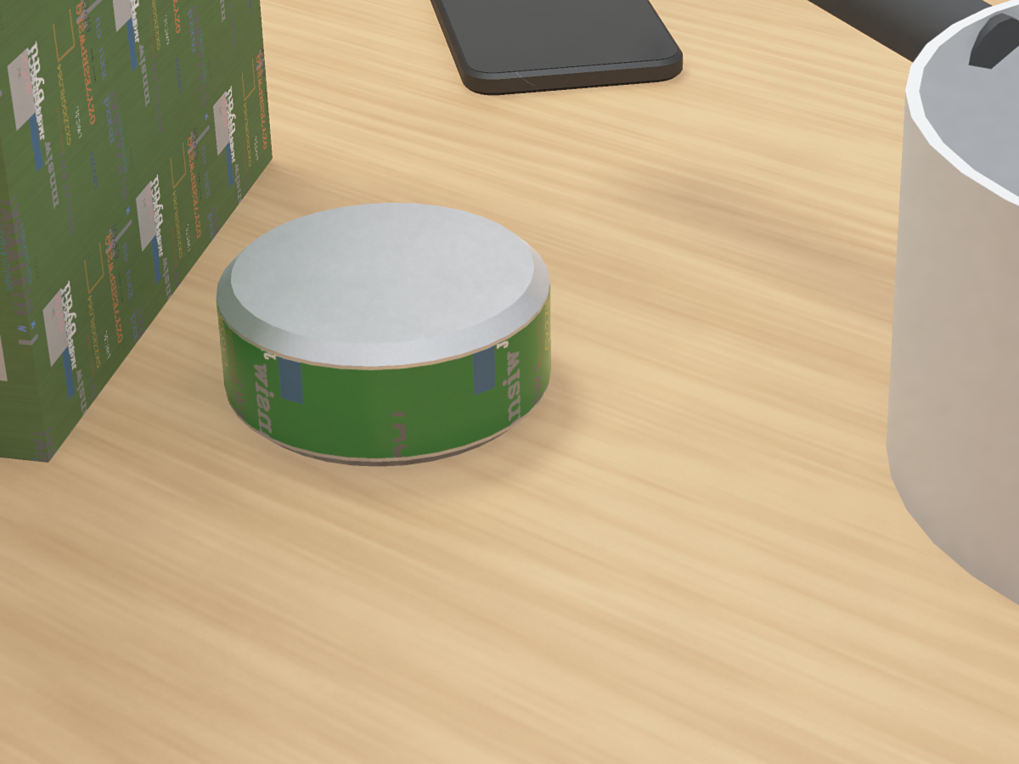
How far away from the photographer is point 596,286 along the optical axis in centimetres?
60.6

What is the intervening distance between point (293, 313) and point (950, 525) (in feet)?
0.542

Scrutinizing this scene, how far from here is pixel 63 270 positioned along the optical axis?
527 mm

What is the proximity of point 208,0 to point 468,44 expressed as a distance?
6.00 inches

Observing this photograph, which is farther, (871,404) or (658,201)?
(658,201)

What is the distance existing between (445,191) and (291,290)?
13.9cm

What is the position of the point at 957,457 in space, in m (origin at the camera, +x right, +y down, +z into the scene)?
(0.100, 0.017, 0.476)

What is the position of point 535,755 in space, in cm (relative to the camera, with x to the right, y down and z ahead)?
(0.5, 7.6, 43.3)

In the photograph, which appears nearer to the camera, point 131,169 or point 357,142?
point 131,169

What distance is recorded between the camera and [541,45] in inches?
29.26

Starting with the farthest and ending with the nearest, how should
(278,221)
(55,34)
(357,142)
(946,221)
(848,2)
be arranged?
(357,142) → (278,221) → (848,2) → (55,34) → (946,221)

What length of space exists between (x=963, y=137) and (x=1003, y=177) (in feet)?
0.082

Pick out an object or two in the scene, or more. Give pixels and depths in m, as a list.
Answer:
- can [385,334]: 0.513 m

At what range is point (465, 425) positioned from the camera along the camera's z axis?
1.714ft

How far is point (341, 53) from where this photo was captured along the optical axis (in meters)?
0.761

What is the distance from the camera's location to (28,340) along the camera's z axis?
512 mm

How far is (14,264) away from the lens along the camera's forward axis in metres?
0.502

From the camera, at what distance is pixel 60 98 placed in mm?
516
